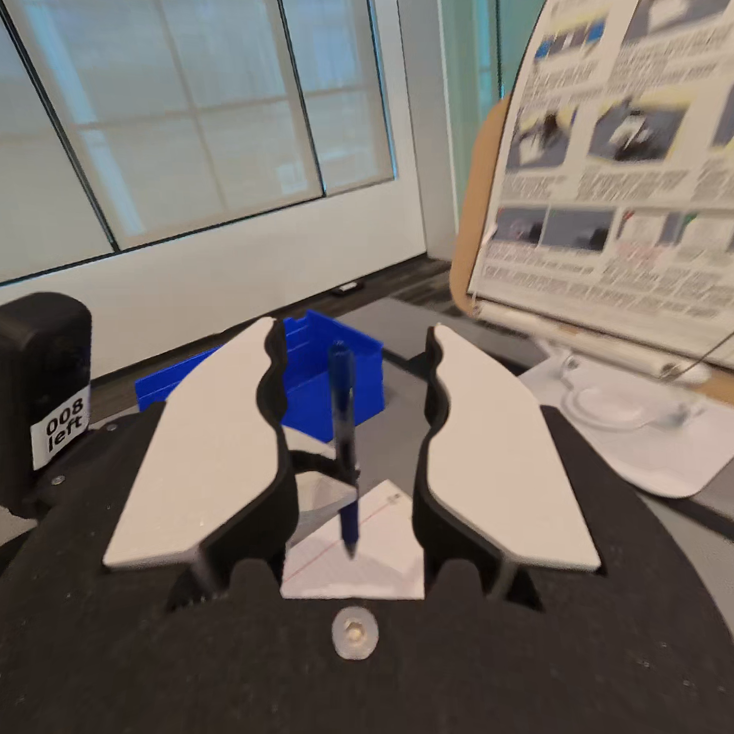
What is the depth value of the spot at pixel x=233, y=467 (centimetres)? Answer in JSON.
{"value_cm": 7.4}
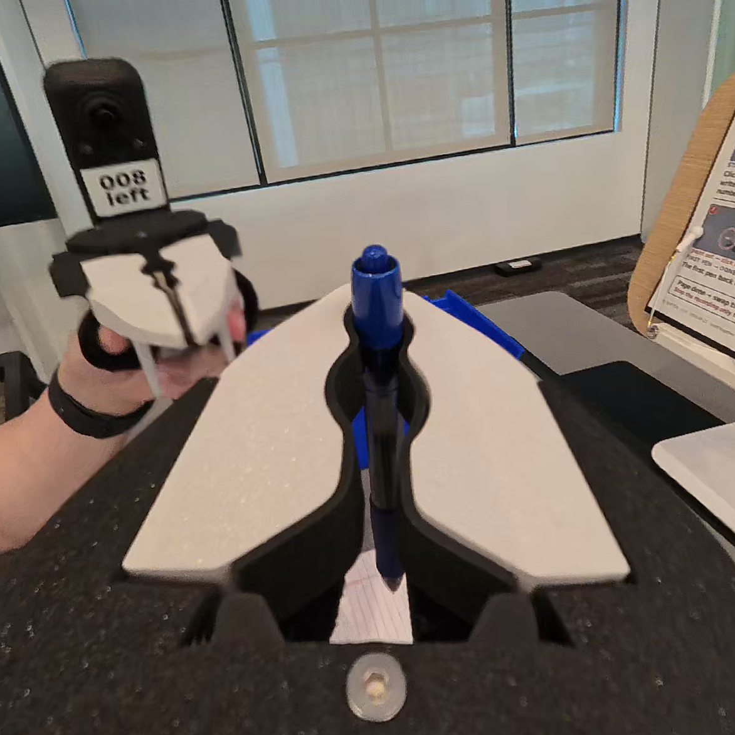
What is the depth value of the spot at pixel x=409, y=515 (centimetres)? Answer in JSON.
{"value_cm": 7.1}
